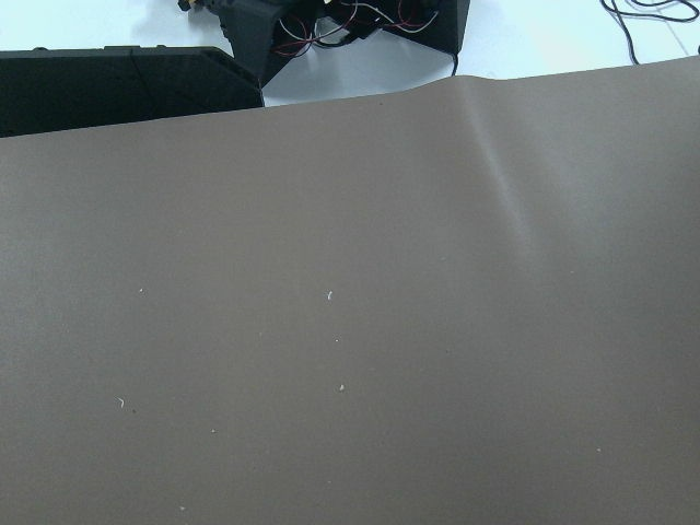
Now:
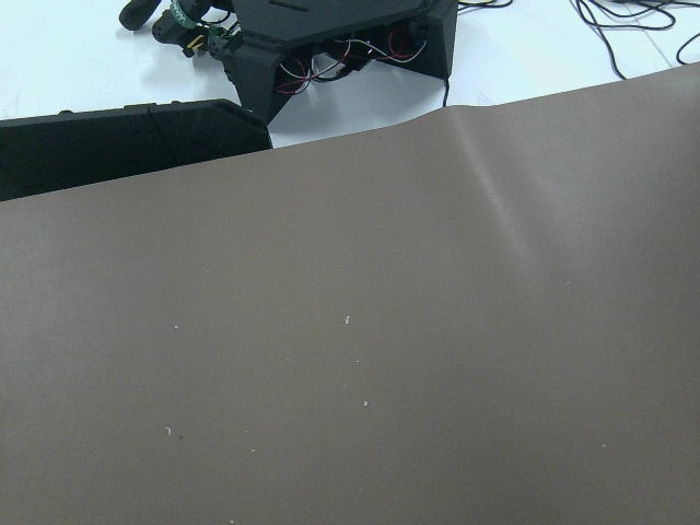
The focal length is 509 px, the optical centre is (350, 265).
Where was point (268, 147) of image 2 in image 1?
[260, 105]
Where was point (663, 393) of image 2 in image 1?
[668, 397]
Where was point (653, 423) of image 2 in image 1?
[655, 430]
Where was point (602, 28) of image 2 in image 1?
[622, 16]
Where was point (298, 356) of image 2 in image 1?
[272, 330]
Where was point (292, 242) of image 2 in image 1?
[276, 207]
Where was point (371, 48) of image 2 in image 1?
[378, 15]
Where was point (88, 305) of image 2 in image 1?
[46, 260]
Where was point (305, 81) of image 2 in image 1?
[306, 44]
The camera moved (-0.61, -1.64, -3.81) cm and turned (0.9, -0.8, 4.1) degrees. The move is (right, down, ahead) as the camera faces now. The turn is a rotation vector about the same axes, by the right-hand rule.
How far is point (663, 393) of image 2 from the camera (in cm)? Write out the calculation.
Same point in image 1: (668, 397)
Lens distortion: small
Without the rotation = (668, 397) rotated by (-0.9, 0.8, -4.1) degrees = (688, 383)
Disparity in x = 688 − 663 = 25 px
Pixels from centre = 688 − 350 = 338 px
Depth = (focal length × move right − pixels from centre × move ahead) / disparity = (509 × (-0.61) − 338 × (-3.81)) / 25 = (-310.49 − (-1287.78)) / 25 = 977.29 / 25 = 39.1 cm
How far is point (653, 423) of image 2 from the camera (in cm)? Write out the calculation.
Same point in image 1: (655, 430)
Lens distortion: small
Without the rotation = (655, 430) rotated by (-0.9, 0.8, -4.1) degrees = (678, 418)
Disparity in x = 678 − 653 = 25 px
Pixels from centre = 678 − 350 = 328 px
Depth = (focal length × move right − pixels from centre × move ahead) / disparity = (509 × (-0.61) − 328 × (-3.81)) / 25 = (-310.49 − (-1249.68)) / 25 = 939.19 / 25 = 37.6 cm
